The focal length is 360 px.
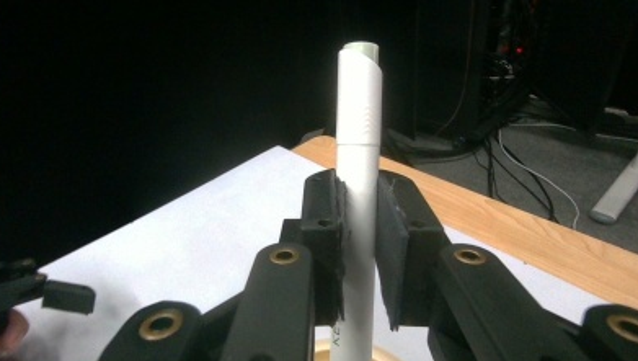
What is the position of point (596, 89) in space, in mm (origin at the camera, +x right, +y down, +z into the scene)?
(1138, -375, 1440)

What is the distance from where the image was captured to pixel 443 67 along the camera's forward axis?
148.3 cm

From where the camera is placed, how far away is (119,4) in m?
0.508

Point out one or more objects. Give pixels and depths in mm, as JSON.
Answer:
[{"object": "pen", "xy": [359, 190], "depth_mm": 92}]

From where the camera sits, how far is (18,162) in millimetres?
477

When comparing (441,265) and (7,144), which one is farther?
(7,144)

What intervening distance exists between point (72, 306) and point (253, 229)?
7.53 inches

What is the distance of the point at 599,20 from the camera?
1.418 m

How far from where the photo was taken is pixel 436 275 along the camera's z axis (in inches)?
2.84

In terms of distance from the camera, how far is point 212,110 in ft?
2.129

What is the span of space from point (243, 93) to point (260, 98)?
0.040m

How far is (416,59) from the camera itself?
1.510 meters

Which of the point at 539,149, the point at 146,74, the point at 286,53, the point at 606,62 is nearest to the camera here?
the point at 146,74

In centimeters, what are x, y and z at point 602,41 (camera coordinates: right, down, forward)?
(113.7, -55.5, 140.6)

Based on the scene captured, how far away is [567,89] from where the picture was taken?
64.19 inches

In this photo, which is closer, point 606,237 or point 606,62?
point 606,237

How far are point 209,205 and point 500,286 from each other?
1.507ft

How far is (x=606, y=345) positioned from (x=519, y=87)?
2.088 metres
